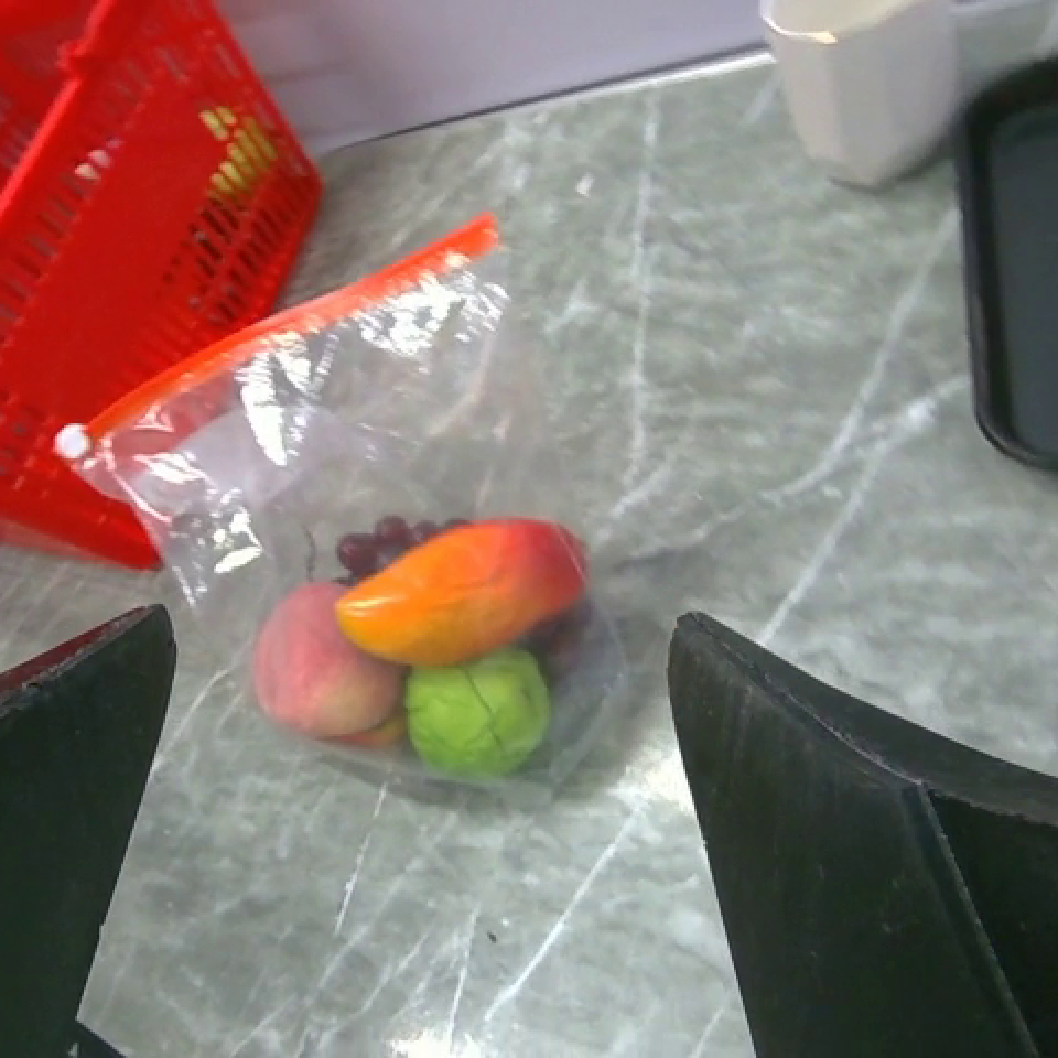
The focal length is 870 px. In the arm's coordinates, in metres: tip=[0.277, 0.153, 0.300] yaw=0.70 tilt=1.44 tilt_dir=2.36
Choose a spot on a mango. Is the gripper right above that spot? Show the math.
Mango: pixel (461, 587)
Spot straight below the gripper: (790, 873)
Error right in the image ≈ -0.092 m
Error up in the image ≈ 0.106 m
Image right, in the arm's axes = (cos(yaw), sin(yaw)) = (cos(0.70), sin(0.70)) = (0.765, 0.644)
Image up, in the arm's axes = (-sin(yaw), cos(yaw)) = (-0.644, 0.765)
Move = error right * image right + error up * image up = -0.092 * (0.765, 0.644) + 0.106 * (-0.644, 0.765) = (-0.139, 0.022) m
New position = tip + move = (0.277, 0.153) + (-0.139, 0.022) = (0.138, 0.175) m
Length of the move = sqrt((-0.139)^2 + 0.022^2) = 0.141 m
Lined up (within 0.02 m)? 0.141 >= 0.02, so no
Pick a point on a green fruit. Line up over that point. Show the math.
Green fruit: pixel (477, 710)
Spot straight below the gripper: (790, 873)
Error right in the image ≈ -0.108 m
Error up in the image ≈ 0.067 m
Image right, in the arm's axes = (cos(yaw), sin(yaw)) = (cos(0.70), sin(0.70)) = (0.765, 0.644)
Image up, in the arm's axes = (-sin(yaw), cos(yaw)) = (-0.644, 0.765)
Move = error right * image right + error up * image up = -0.108 * (0.765, 0.644) + 0.067 * (-0.644, 0.765) = (-0.126, -0.018) m
New position = tip + move = (0.277, 0.153) + (-0.126, -0.018) = (0.151, 0.135) m
Length of the move = sqrt((-0.126)^2 + (-0.018)^2) = 0.127 m
Lined up before moving (within 0.02 m)? 0.127 >= 0.02, so no
